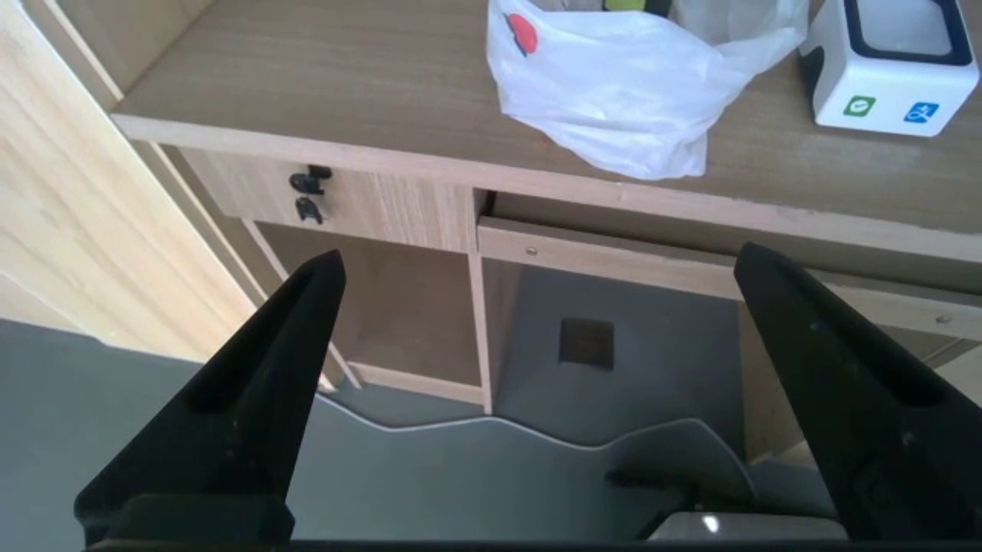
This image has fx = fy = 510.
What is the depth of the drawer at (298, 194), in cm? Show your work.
Physical size: about 29.0 cm
Edge pixels: (202, 179), (473, 221)
Apparent size = sqrt((473 - 202)^2 + (221 - 179)^2) = 274 px
Depth = focal length * physical size / apparent size = 510 * 29.0 / 274 = 54.0 cm
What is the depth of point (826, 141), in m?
0.42
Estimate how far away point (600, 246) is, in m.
0.49
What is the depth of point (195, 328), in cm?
90.1
